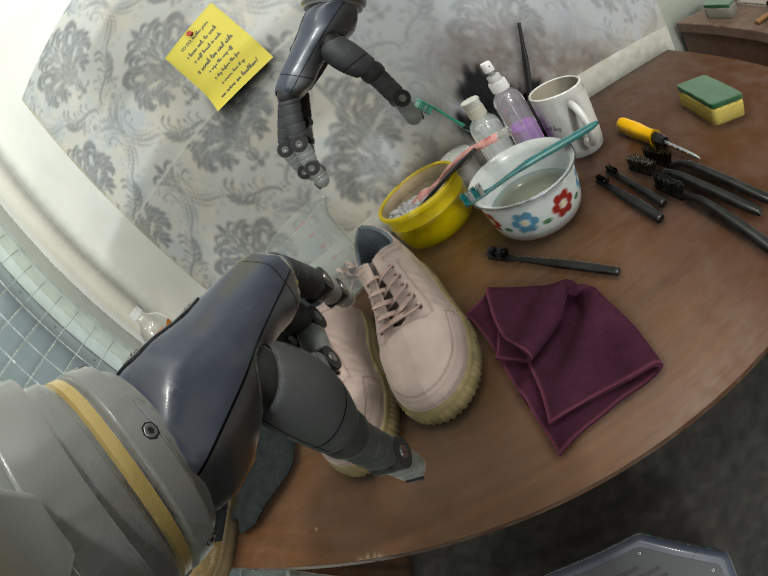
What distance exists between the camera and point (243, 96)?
1.425ft

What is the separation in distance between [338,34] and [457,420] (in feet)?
1.144

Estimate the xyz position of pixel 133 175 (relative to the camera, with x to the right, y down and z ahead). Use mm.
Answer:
(-473, -212, 473)

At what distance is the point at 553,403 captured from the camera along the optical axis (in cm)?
20.8

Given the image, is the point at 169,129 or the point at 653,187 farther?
the point at 169,129

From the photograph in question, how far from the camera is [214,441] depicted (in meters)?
0.063

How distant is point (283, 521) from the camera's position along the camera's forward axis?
0.980 ft

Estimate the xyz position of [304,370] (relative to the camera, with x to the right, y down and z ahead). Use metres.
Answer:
(-0.024, 0.025, 0.097)

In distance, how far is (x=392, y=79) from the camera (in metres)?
0.247

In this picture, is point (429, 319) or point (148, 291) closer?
point (429, 319)

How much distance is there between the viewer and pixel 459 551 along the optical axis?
748mm

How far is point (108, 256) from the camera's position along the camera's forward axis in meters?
0.557

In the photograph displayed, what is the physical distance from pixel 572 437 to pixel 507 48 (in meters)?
0.554

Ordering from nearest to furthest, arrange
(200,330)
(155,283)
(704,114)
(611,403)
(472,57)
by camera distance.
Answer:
(200,330)
(611,403)
(704,114)
(472,57)
(155,283)

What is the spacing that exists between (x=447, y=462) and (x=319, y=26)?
37.4 centimetres

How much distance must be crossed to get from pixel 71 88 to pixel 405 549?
86.5 cm

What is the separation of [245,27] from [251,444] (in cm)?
56.1

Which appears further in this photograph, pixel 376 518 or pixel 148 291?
pixel 148 291

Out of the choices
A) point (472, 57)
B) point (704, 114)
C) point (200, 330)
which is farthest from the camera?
point (472, 57)

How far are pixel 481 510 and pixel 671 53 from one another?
841mm

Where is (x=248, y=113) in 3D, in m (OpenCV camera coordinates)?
(-0.219, -0.282, 0.452)

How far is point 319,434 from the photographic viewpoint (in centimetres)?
10.1

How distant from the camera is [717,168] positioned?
0.208m
